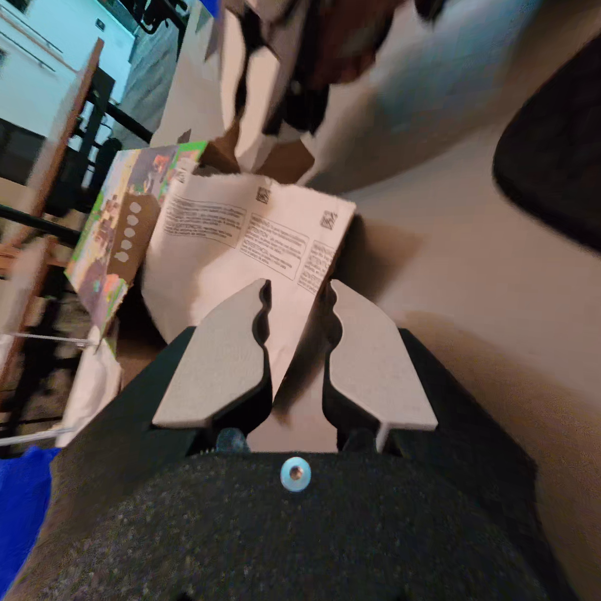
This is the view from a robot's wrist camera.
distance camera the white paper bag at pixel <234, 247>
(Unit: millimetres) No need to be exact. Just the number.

202

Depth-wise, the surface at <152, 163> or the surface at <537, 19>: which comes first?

surface at <537, 19>

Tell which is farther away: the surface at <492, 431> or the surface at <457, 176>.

surface at <457, 176>

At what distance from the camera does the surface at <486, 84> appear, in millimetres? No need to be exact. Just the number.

178

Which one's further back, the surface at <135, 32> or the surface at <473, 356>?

surface at <135, 32>

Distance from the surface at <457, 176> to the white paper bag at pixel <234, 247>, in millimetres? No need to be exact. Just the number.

170

